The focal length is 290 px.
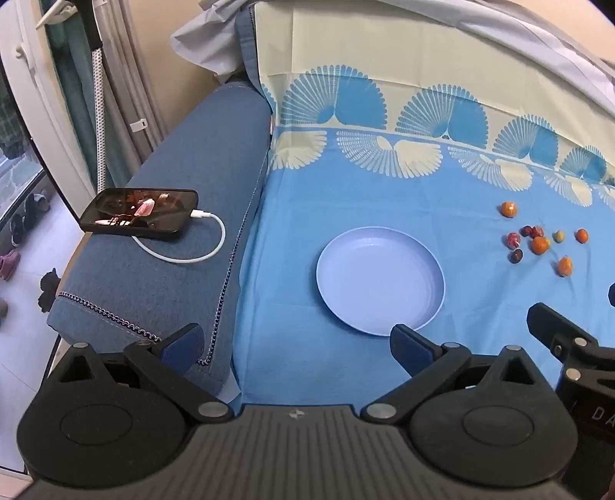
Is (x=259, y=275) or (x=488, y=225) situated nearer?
(x=259, y=275)

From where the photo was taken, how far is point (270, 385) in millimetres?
340

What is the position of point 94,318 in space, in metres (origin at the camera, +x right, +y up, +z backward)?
(-0.212, -0.063, -0.235)

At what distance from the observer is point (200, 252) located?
1.069 ft

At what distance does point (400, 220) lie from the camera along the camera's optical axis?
52.5 cm

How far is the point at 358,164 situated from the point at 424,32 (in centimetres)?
39.5

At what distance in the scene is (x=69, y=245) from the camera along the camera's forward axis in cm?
115.9

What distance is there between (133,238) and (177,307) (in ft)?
0.330

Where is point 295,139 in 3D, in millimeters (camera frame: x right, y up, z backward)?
(-11, 295, -677)

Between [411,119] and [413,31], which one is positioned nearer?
[413,31]

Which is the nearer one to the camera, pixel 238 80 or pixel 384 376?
pixel 384 376

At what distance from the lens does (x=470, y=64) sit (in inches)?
19.93

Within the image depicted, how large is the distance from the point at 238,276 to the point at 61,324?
274 millimetres

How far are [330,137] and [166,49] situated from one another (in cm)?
66.6

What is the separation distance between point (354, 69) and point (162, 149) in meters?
0.475

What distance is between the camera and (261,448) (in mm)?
48

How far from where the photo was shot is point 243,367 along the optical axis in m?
0.349

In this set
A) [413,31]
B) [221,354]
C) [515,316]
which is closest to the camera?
[221,354]

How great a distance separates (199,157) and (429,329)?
0.441 m

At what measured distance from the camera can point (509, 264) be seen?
0.436m

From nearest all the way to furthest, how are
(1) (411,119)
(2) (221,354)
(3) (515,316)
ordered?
(2) (221,354) → (3) (515,316) → (1) (411,119)

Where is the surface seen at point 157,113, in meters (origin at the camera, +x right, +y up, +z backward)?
(-0.530, 0.535, -0.876)

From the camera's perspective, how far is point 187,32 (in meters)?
0.488
